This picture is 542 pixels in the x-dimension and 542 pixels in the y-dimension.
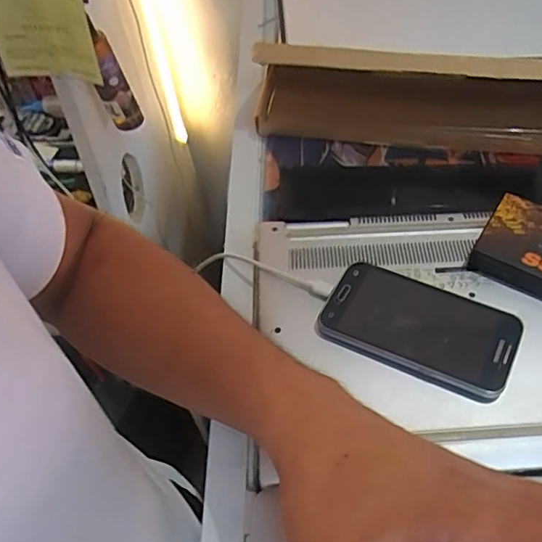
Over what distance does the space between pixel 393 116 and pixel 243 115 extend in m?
0.14

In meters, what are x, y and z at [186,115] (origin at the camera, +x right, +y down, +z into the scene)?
(-0.163, -0.307, 1.124)

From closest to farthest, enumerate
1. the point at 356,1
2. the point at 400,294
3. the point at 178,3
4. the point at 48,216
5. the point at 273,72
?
the point at 48,216, the point at 400,294, the point at 273,72, the point at 356,1, the point at 178,3

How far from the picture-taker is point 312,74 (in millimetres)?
523

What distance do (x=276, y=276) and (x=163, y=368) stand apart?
130 millimetres

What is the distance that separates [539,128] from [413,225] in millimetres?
167

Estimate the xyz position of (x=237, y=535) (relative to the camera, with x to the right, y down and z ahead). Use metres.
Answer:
(-0.020, 0.158, 0.298)

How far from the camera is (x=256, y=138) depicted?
510 millimetres

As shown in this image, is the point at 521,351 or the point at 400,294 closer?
the point at 521,351

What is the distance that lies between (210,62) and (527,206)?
2.572ft

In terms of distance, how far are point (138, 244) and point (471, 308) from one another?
22.7 centimetres

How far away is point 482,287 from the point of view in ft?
1.19

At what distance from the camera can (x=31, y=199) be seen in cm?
31.8

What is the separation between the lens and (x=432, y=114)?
49.8 cm

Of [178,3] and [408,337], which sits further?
[178,3]

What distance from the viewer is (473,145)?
481mm

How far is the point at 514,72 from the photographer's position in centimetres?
42.5

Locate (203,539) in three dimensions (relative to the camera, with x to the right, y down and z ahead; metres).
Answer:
(-0.040, 0.159, 0.296)

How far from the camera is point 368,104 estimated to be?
510 mm

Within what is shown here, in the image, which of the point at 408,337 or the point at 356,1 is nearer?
the point at 408,337

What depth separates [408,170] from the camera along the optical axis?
0.48 meters

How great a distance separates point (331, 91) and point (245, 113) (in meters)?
0.09

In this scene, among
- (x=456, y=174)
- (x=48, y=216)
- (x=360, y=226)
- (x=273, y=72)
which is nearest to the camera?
(x=48, y=216)
